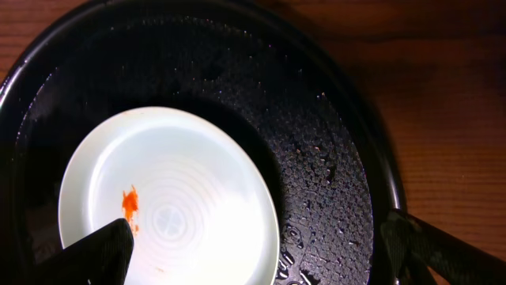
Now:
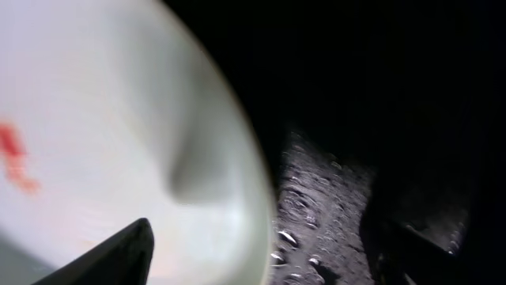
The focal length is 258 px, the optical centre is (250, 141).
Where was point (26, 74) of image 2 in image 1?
[156, 165]
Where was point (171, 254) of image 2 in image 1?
[218, 269]
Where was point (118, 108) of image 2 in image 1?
[201, 182]
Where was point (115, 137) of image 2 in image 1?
[196, 196]
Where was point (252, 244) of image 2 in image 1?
[267, 258]
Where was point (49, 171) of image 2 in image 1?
[151, 218]
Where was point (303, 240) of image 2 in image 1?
[295, 254]
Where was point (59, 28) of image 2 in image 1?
[179, 145]
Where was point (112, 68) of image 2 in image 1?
[202, 163]
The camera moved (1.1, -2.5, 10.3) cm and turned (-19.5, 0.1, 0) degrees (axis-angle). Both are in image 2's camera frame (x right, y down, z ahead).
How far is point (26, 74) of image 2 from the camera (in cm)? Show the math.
In image 1: (156, 165)
Lens distortion: small
Corrected for the turn = (156, 165) rotated by (19.5, -0.1, 0) degrees = (153, 76)
Parallax in x = 153 − 26 = 127 px
Pixels from centre = 153 − 250 = -97 px
Depth = (focal length × move right − pixels from centre × move ahead) / parallax = (258 × 1.1 − (-97) × 10.3) / 127 = (283.8 − (-999.1)) / 127 = 1282.9 / 127 = 10.1 cm
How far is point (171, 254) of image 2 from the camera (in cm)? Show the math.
In image 1: (218, 269)
Lens distortion: small
Corrected for the turn = (218, 269) rotated by (19.5, -0.1, 0) degrees = (221, 172)
Parallax in y = 172 − 254 = -82 px
Pixels from centre = 172 − 141 = 31 px
Depth = (focal length × move down − pixels from centre × move ahead) / parallax = (258 × (-2.5) − 31 × 10.3) / (-82) = (-645 − 319.3) / (-82) = -964.3 / (-82) = 11.8 cm
